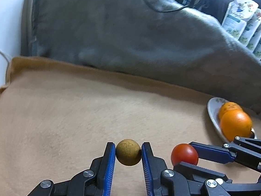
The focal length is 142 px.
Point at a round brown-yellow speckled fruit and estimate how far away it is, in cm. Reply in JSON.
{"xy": [128, 152], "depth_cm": 11.4}
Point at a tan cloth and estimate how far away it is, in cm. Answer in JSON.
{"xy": [50, 123], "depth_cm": 18.4}
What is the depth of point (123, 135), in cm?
20.7
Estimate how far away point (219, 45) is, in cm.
23.9
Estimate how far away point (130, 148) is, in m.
0.117
